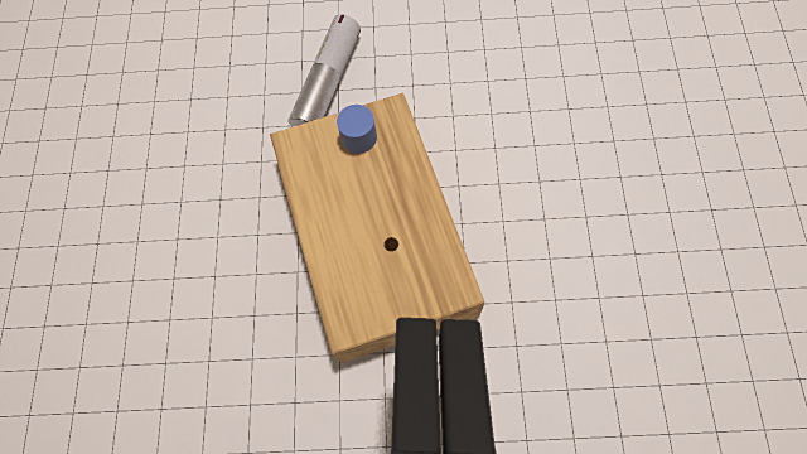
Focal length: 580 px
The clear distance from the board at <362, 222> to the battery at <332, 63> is 0.004 meters.
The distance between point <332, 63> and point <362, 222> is 0.063 meters.
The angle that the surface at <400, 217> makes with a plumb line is 90°.
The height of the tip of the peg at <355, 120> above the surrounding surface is 0.010 meters.
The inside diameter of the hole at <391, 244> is 0.004 meters.
